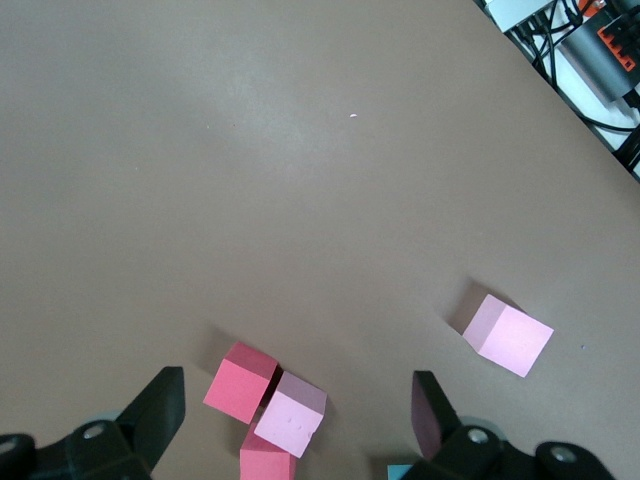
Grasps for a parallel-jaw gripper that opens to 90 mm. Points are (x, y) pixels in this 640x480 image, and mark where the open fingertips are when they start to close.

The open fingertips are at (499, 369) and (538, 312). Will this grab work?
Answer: Yes

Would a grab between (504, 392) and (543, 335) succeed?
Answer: No

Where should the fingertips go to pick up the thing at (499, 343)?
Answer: [[481, 360], [519, 301]]

